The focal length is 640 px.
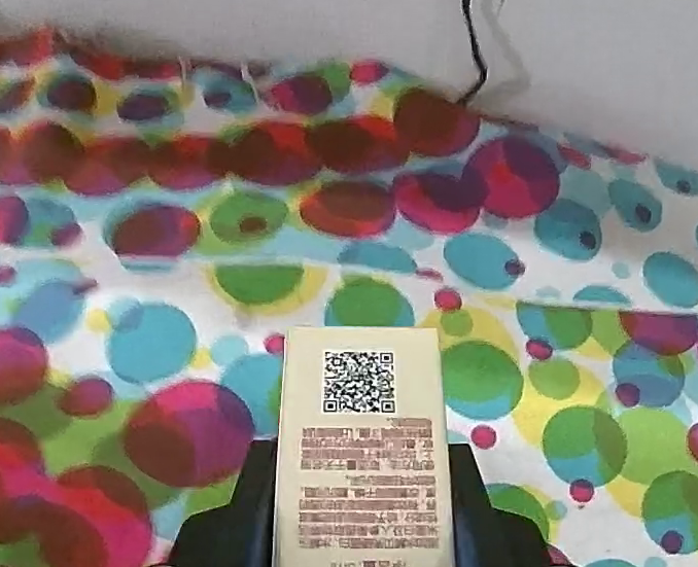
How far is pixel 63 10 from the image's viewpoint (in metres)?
0.241

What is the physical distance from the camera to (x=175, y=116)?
0.233 metres

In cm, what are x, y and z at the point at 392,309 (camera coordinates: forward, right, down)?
(18.5, 1.3, 0.7)

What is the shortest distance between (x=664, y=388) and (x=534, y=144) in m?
0.108

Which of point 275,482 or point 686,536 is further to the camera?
point 686,536

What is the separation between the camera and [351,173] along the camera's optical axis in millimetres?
219

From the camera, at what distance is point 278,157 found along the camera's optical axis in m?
0.221

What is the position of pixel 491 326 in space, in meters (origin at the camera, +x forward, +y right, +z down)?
(0.184, 0.042, 0.013)

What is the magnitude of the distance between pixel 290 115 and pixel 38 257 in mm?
107

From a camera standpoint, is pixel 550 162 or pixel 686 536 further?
pixel 550 162

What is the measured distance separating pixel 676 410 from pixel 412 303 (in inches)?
3.45

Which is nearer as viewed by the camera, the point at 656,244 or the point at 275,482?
the point at 275,482

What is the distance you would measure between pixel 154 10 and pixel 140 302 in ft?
0.460

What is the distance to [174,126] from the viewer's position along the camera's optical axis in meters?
0.229

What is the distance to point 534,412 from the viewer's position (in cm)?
16.7

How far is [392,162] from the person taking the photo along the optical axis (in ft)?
0.733

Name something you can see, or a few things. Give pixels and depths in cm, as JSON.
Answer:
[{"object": "cream box", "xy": [362, 493], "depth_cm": 10.2}, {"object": "dotted worktop", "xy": [668, 426], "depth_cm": 16.7}]

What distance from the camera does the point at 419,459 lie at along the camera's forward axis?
4.17 inches
